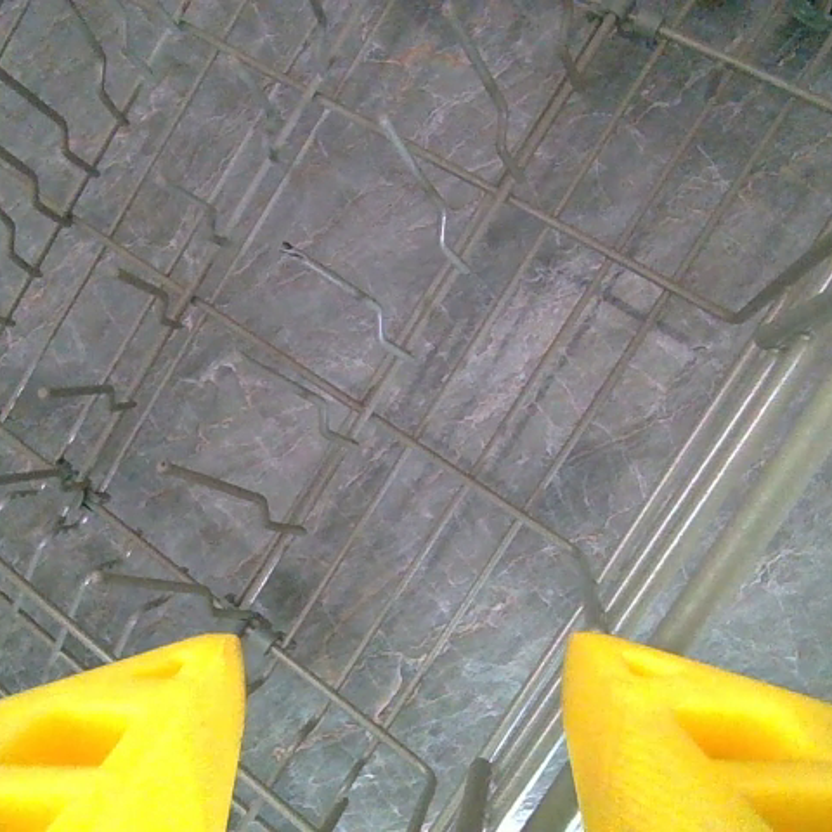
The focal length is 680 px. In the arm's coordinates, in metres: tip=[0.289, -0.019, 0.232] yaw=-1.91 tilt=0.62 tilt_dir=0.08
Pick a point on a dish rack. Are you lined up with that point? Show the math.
Dish rack: at (371, 338)
Going straight down, the gripper lands at: (536, 538)
Error right in the image ≈ -0.077 m
Error up in the image ≈ 0.095 m
Image right, in the arm's axes = (cos(yaw), sin(yaw)) = (cos(-1.91), sin(-1.91)) = (-0.333, -0.943)
Image up, in the arm's axes = (-sin(yaw), cos(yaw)) = (0.943, -0.333)
Move = error right * image right + error up * image up = -0.077 * (-0.333, -0.943) + 0.095 * (0.943, -0.333) = (0.115, 0.041) m
Goal = tip + move = (0.289, -0.019) + (0.115, 0.041) = (0.404, 0.022) m
Distance to move = sqrt(0.115^2 + 0.041^2) = 0.122 m
Lined up (within 0.02 m)? 0.122 >= 0.02, so no
